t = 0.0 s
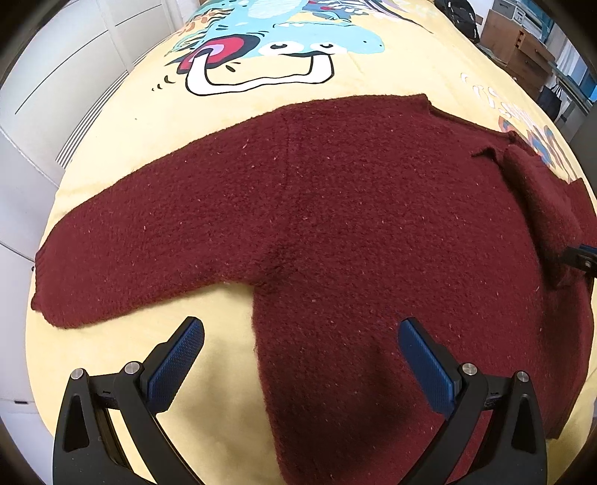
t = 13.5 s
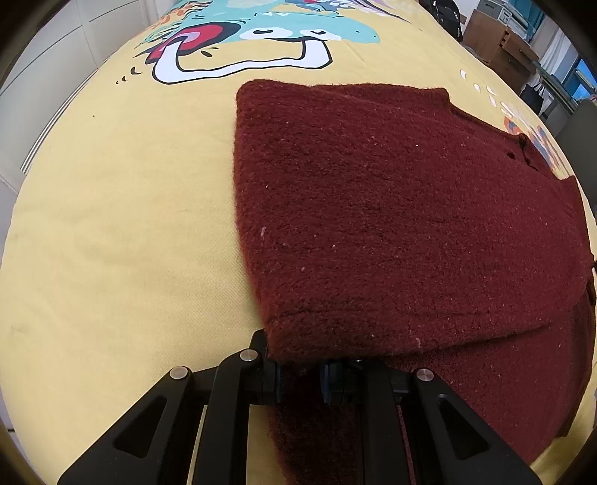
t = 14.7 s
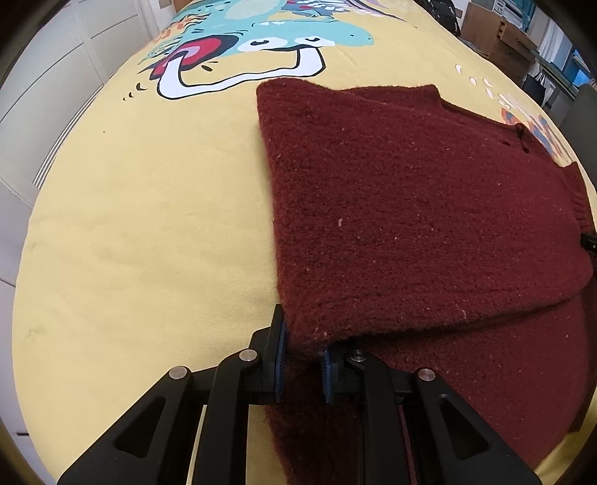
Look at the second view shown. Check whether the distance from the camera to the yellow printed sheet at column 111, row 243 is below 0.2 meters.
Yes.

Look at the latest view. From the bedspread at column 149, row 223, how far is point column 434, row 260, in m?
~0.191 meters.

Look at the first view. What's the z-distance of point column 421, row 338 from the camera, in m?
~0.085 meters.

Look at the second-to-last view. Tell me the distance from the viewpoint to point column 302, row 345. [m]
~0.074 meters.

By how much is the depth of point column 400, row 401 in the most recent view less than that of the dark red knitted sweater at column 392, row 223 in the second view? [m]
0.039 meters.

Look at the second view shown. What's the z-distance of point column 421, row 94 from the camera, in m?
~0.153 meters.

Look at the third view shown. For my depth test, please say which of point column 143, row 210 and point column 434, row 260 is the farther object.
Point column 143, row 210.

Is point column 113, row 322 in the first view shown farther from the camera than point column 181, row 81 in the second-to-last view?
No.

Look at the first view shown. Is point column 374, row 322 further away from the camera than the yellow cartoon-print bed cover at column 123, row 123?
No.

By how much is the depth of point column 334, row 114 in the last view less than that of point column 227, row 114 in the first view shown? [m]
0.063 meters.

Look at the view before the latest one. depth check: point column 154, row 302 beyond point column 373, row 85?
No.

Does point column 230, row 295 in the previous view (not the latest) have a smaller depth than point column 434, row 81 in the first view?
Yes.

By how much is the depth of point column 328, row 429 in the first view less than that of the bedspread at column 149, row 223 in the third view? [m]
0.043 meters.

